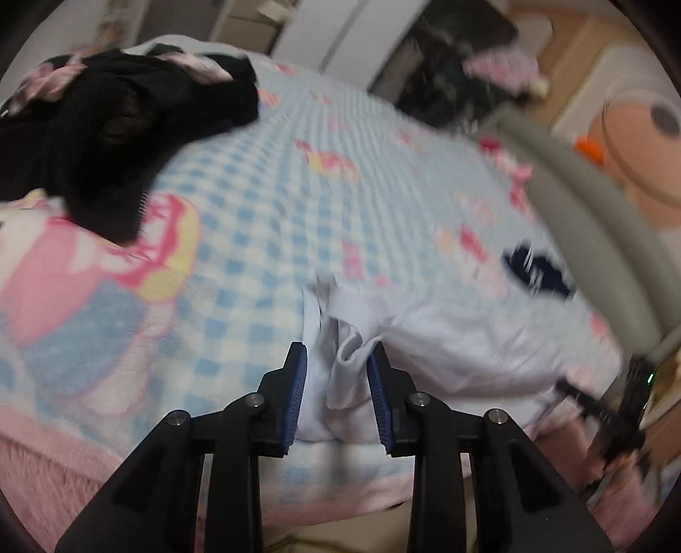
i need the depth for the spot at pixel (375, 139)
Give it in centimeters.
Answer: 62.3 centimeters
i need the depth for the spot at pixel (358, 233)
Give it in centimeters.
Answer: 29.0 centimeters
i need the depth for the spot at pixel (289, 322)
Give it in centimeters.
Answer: 17.3 centimeters
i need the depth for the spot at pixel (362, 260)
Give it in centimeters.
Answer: 26.4 centimeters
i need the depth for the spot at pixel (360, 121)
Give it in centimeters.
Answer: 70.0 centimeters
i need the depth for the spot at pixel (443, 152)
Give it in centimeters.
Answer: 89.4 centimeters
